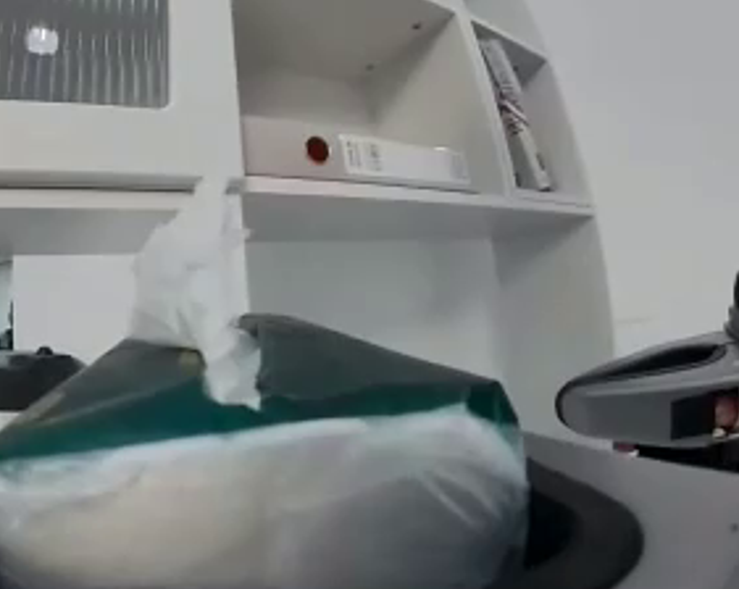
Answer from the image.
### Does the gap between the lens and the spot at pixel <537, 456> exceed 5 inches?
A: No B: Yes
A

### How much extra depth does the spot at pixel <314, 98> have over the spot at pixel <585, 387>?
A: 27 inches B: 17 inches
B

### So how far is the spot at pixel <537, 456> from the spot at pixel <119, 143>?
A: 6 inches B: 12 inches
B

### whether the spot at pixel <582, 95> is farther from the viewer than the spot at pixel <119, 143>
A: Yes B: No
A

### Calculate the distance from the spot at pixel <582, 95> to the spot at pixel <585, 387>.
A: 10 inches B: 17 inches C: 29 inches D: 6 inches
C

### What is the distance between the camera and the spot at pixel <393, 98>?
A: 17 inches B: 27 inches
B

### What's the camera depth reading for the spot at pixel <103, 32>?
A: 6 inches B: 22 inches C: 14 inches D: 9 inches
D

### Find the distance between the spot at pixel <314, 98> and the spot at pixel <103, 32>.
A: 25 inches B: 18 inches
B

